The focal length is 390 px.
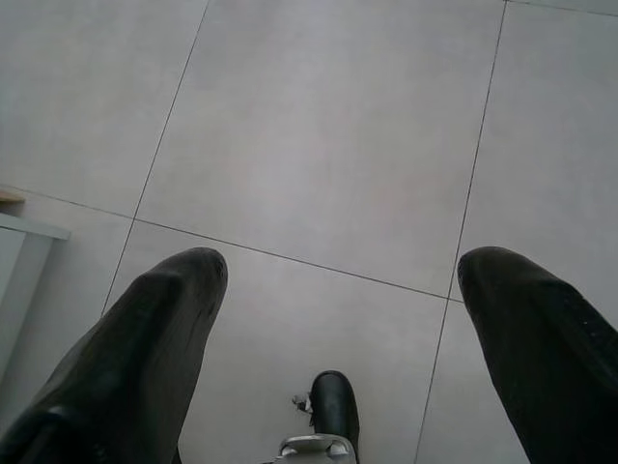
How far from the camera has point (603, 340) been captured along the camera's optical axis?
0.200ft

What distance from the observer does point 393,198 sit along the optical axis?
69.9 cm

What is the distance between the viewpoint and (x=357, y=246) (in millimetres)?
688

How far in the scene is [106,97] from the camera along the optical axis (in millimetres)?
817

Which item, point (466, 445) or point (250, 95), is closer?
point (466, 445)

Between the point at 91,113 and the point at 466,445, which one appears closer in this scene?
the point at 466,445

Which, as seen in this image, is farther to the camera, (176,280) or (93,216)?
(93,216)

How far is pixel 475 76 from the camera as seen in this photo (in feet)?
2.405

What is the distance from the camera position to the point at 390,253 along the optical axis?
68.1 cm

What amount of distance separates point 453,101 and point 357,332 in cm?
45.4

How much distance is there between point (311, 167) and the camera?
722 mm

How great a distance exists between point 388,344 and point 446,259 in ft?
0.576

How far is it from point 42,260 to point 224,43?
55.1 centimetres

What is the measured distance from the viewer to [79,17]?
2.853ft

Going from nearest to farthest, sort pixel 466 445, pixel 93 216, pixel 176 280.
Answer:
pixel 176 280 → pixel 466 445 → pixel 93 216

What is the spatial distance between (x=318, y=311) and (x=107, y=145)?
0.535m

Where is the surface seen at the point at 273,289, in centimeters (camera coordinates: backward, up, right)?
(-68.7, -10.8, -6.3)

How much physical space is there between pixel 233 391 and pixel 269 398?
6.4 centimetres

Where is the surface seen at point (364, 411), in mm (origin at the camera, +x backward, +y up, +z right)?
(-636, -299, 90)

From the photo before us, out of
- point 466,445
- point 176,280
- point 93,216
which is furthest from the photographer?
point 93,216

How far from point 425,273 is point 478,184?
0.186m

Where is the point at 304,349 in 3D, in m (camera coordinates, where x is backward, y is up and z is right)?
(-0.663, -0.206, -0.008)

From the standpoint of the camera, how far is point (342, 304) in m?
0.672
